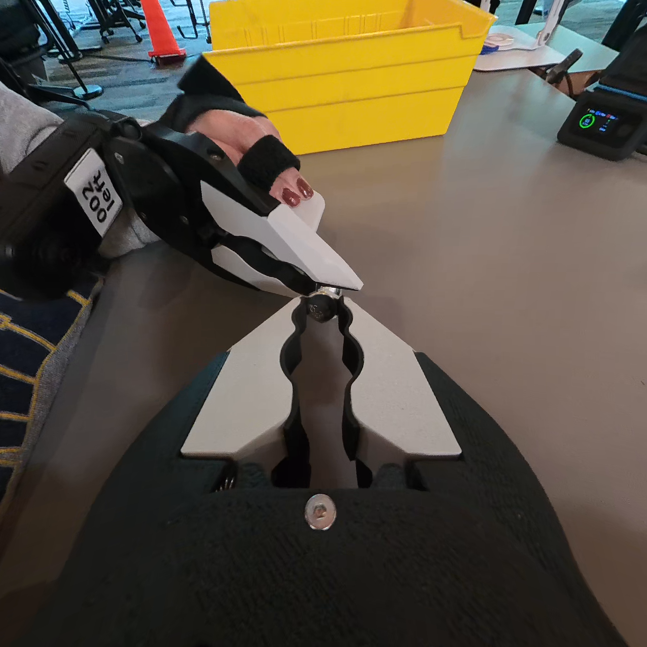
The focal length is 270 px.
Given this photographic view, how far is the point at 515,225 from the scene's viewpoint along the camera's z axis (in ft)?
0.841

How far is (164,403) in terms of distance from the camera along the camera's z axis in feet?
0.590

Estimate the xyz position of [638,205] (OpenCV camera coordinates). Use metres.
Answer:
(0.305, -0.114, 0.263)

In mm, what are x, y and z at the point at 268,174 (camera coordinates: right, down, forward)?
(-31, -85, 154)

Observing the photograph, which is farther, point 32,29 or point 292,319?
point 32,29

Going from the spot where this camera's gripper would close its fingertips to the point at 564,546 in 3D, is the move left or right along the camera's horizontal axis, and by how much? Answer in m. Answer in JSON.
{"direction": "right", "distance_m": 0.044}

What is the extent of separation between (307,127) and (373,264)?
195 mm

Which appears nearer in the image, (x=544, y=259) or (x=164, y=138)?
(x=164, y=138)

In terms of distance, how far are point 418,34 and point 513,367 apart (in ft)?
1.015

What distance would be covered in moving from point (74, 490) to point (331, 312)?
0.178 m

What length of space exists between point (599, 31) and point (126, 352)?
4.333m

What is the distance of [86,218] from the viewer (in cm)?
15.1

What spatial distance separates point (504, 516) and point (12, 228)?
0.641ft

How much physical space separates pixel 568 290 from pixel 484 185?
14.6 centimetres

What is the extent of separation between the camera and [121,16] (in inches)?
119.10

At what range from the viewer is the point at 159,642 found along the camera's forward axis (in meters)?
0.037

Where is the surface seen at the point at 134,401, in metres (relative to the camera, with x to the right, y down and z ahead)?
(-0.126, 0.052, 0.182)

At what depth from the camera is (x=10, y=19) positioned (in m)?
1.566

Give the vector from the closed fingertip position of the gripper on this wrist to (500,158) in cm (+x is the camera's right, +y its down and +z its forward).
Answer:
(20.7, -17.8, 16.3)

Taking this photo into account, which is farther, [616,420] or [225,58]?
[225,58]

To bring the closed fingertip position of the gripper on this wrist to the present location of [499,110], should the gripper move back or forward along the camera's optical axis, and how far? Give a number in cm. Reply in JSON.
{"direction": "forward", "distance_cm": 22.6}

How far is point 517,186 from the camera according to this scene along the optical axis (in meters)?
0.287

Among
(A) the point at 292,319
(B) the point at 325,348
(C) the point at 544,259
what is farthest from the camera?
(C) the point at 544,259

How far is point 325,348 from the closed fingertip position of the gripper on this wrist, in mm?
54

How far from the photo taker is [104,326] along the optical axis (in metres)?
0.215

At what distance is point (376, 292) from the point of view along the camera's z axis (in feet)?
0.726

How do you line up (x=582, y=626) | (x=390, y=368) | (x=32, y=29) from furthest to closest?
1. (x=32, y=29)
2. (x=390, y=368)
3. (x=582, y=626)
